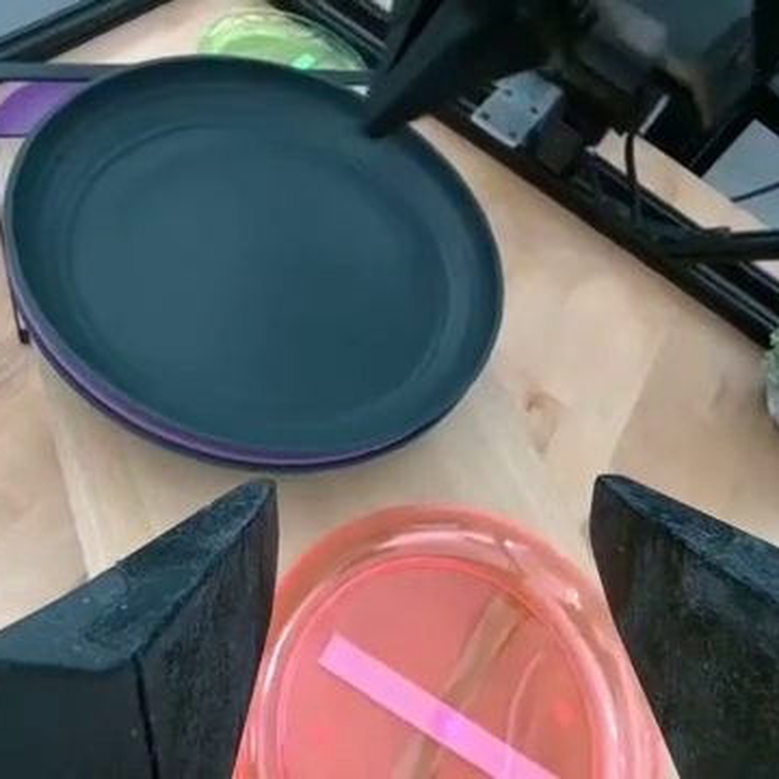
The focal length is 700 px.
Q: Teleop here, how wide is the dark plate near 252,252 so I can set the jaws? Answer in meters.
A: 0.194 m or so.
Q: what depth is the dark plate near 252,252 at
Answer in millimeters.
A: Around 294 mm.
